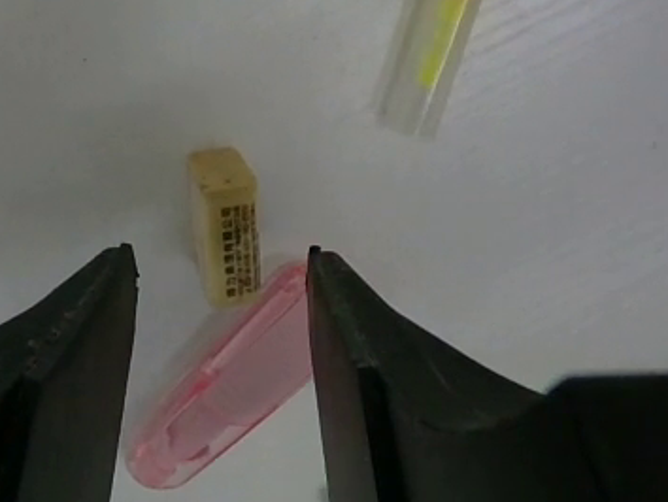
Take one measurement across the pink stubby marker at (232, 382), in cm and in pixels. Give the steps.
Physical size ≈ 2.4 cm
Edges: (204, 358), (268, 414)
Apparent size = √((268 - 204)² + (414 - 358)²) = 85 px
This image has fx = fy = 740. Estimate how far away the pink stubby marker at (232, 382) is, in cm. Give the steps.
Distance = focal length · physical size / apparent size = 740 · 2.4 / 85 = 20.9 cm
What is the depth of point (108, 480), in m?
0.13
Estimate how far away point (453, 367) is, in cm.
8.5
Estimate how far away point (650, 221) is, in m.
0.20
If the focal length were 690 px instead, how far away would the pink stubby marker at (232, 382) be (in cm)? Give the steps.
Distance = focal length · physical size / apparent size = 690 · 2.4 / 85 = 19.5 cm
